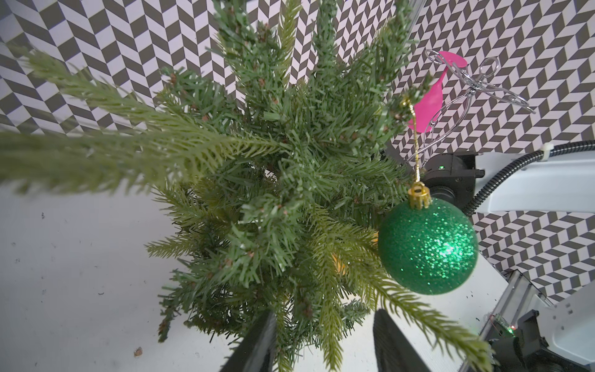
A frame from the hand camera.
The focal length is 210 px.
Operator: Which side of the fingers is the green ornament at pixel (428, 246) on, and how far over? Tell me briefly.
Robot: For the green ornament at pixel (428, 246): 7.0cm right.
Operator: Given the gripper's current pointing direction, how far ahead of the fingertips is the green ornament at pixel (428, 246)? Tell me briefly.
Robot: Around 3.5cm to go.
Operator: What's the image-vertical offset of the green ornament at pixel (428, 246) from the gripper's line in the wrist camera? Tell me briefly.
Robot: A correction of 0.7cm up.
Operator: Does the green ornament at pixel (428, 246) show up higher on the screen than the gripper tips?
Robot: Yes.
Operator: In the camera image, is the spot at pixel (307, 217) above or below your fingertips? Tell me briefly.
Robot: In the camera image, the spot at pixel (307, 217) is above the fingertips.
